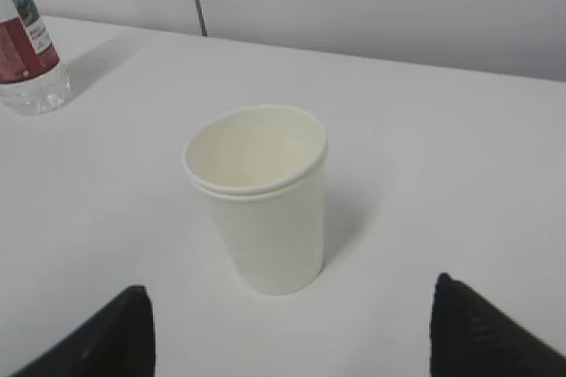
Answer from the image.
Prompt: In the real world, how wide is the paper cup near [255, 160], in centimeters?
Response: approx. 6.3 centimeters

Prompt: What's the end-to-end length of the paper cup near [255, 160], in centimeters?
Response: approx. 10.2 centimeters

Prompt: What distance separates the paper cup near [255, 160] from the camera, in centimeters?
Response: approx. 30.3 centimeters

